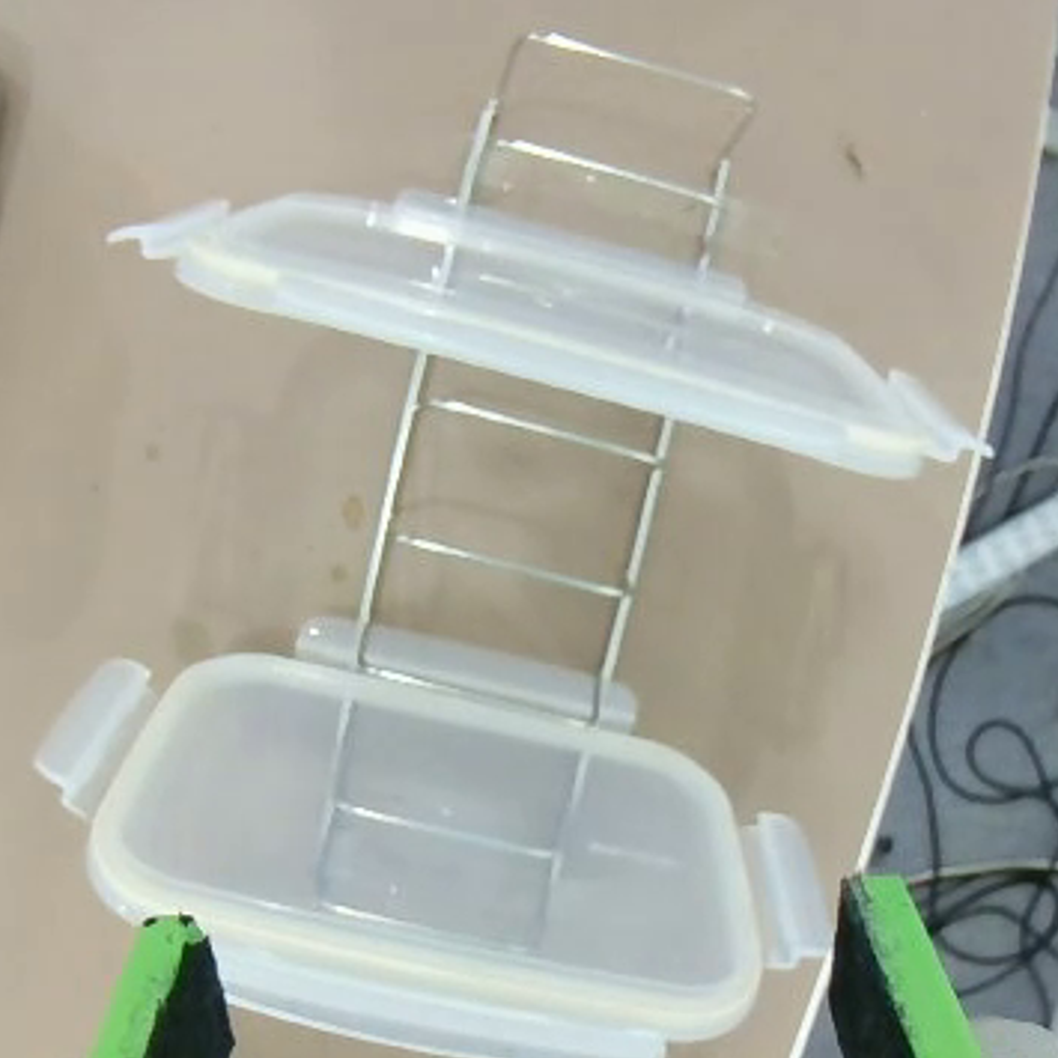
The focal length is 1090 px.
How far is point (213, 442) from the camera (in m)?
0.375
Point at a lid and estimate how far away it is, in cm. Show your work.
Location: (442, 844)
Endpoints: (120, 770), (753, 917)
Apparent size = sqrt((753 - 120)^2 + (917 - 770)^2) = 650 px
Physical size: about 18.5 cm
Depth = focal length * physical size / apparent size = 1090 * 18.5 / 650 = 31.0 cm
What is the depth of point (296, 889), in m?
0.269
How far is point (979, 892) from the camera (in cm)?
144.1
